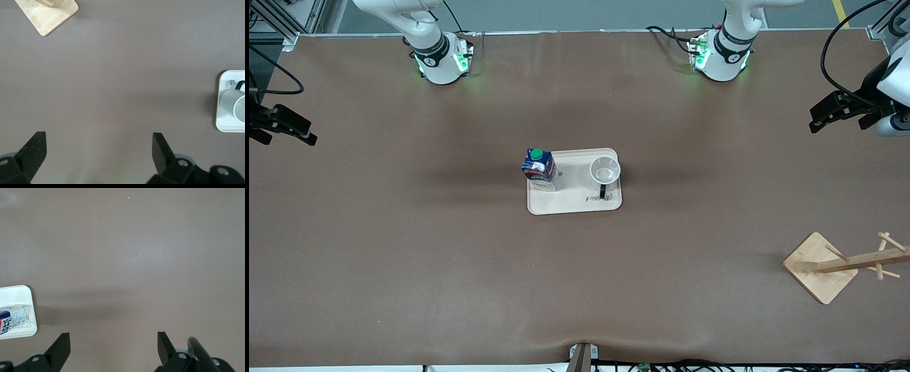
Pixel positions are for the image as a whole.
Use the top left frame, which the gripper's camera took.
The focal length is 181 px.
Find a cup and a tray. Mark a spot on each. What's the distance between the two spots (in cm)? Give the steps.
Cup: pixel (244, 107), depth ≈ 62.0 cm
Tray: pixel (230, 125), depth ≈ 63.4 cm
Offset across the image ≈ 7.6 cm
Depth offset = 63.4 - 62.0 = 1.4 cm
Straight-line distance = sqrt(offset across the image^2 + depth offset^2) = sqrt(7.6^2 + 1.4^2) = 7.7 cm
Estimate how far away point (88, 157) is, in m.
0.68
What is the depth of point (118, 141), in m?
0.66
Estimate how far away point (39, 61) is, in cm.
63.4
